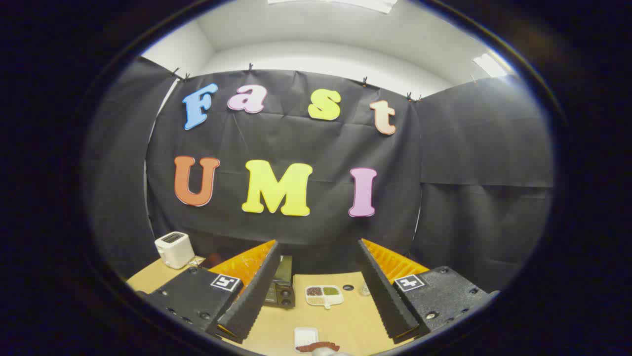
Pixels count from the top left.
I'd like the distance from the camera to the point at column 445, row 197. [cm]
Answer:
68.6 cm.
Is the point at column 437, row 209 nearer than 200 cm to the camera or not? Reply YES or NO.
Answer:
YES.
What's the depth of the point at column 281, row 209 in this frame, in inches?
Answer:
30.4 in.
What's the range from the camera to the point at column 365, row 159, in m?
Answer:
0.857 m.
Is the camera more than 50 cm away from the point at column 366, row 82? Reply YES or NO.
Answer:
YES.
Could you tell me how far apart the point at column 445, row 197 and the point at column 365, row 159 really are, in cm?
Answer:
54.5 cm.
